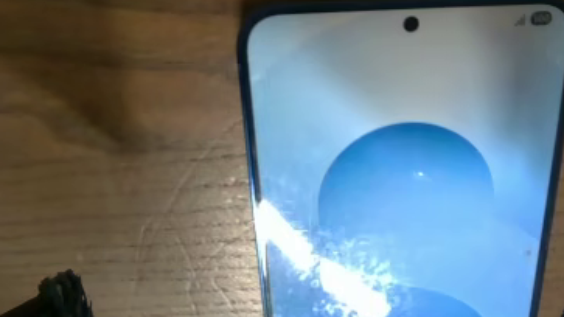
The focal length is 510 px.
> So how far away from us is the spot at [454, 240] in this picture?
12.4cm
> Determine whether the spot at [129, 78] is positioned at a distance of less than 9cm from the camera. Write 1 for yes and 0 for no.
0
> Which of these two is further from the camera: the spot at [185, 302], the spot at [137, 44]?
the spot at [185, 302]
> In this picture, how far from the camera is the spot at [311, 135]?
11.3cm
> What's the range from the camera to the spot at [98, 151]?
12.7cm
